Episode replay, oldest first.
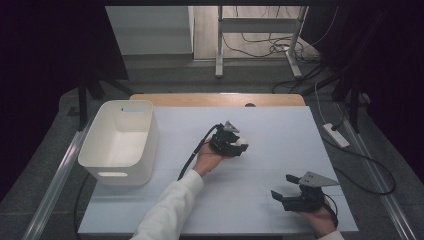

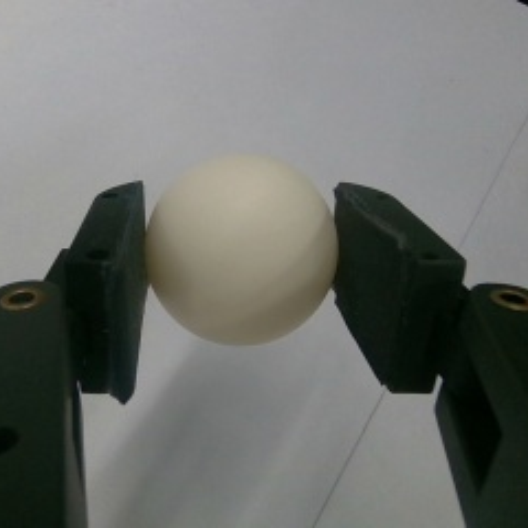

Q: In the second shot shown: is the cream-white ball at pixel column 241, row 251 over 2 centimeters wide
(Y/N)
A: Y.
